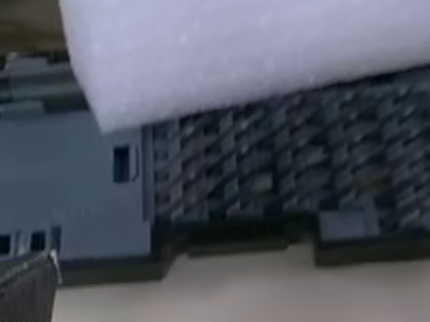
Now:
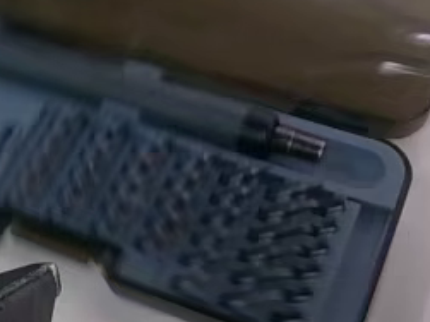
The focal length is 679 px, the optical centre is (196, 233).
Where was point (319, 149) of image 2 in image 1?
moved
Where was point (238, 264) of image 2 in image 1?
moved
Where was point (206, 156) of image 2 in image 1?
moved
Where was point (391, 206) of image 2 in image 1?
moved
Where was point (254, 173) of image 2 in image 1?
moved
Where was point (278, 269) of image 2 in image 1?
moved
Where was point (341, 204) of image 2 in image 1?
moved
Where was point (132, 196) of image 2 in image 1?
moved
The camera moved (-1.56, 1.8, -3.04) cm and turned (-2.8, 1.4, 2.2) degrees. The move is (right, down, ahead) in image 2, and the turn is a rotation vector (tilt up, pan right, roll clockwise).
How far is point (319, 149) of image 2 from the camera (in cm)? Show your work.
Match in image 1: it moved, so can't triangulate
Estimated depth ≈ 22.7 cm
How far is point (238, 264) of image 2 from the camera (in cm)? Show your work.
Match in image 1: it moved, so can't triangulate
Estimated depth ≈ 20.6 cm
